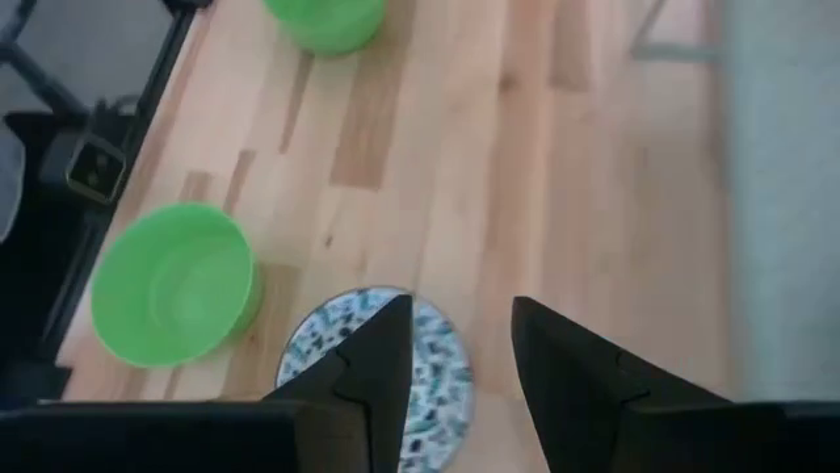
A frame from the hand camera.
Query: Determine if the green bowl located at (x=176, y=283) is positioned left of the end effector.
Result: Yes.
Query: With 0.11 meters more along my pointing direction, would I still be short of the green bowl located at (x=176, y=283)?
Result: Yes.
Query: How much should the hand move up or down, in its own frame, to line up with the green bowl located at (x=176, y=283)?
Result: Down: 0.098 meters.
